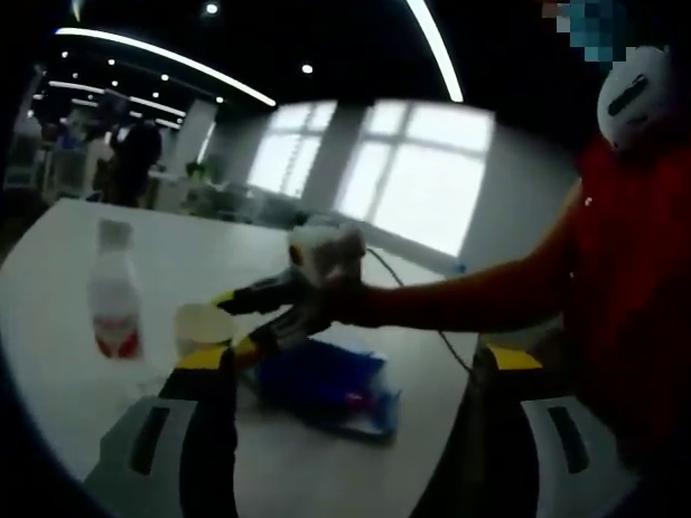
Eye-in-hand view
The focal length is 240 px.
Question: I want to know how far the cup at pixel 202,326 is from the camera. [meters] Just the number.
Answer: 0.202

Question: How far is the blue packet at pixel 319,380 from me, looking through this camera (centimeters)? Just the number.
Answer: 24.5

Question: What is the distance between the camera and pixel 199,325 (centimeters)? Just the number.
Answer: 20.1

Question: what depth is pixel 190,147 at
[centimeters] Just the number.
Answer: 425.7

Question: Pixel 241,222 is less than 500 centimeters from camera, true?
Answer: Yes

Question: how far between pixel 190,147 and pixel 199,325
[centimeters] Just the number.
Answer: 598.4

